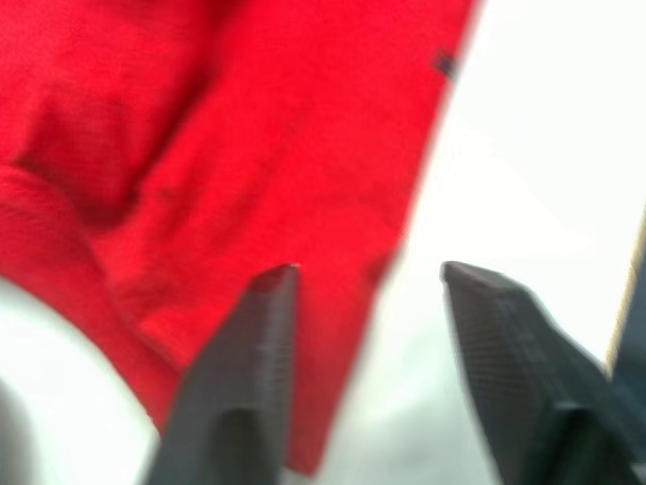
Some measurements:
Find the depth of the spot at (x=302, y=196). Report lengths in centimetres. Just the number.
11.8
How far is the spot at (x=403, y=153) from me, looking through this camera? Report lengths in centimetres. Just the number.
12.8
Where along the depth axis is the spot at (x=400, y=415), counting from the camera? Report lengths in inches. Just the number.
4.4
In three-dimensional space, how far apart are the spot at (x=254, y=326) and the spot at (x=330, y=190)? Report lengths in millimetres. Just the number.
59
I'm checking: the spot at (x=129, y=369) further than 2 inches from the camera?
yep
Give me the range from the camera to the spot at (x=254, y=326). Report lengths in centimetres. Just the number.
6.9
